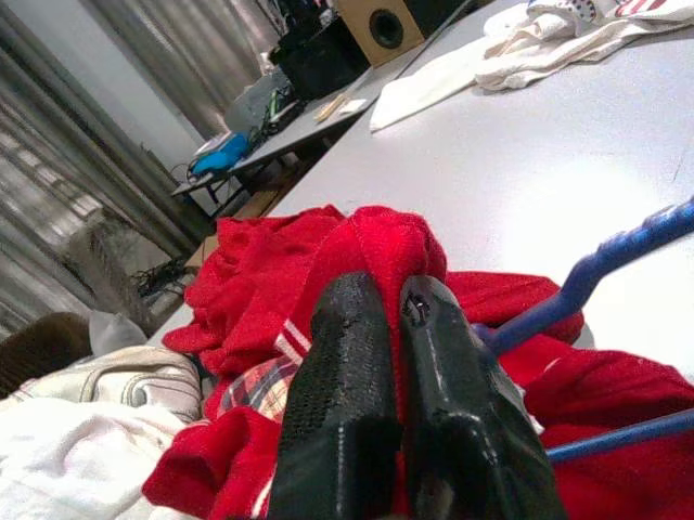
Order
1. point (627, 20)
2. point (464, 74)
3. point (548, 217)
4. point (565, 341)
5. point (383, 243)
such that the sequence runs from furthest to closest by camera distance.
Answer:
point (464, 74) → point (627, 20) → point (548, 217) → point (565, 341) → point (383, 243)

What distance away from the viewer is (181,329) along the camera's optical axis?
0.423m

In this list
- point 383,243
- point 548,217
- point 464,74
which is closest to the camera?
point 383,243

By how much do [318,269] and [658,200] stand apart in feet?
0.840

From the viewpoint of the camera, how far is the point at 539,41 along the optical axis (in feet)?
1.668

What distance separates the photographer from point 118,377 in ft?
1.068

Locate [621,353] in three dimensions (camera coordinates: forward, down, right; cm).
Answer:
(17.5, 3.8, 11.0)

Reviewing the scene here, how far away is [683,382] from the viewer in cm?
15.9

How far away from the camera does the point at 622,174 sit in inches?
11.66

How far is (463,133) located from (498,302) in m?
0.299

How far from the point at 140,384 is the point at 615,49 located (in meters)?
0.511

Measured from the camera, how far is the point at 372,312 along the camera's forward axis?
7.2 centimetres

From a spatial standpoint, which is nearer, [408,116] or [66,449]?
[66,449]

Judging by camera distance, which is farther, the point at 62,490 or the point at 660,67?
the point at 660,67

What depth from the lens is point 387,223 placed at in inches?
3.74

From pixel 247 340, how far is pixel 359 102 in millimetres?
883

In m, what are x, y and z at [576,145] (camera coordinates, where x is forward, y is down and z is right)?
(0.350, -0.092, 0.183)

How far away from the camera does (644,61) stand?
0.374 m

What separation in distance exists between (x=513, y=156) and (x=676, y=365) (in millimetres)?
248

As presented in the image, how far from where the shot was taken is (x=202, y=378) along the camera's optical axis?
359 millimetres

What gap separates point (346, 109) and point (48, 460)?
997 mm

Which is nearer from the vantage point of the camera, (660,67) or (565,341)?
(565,341)

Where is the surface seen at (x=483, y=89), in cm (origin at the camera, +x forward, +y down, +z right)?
(54.2, -21.3, 16.7)
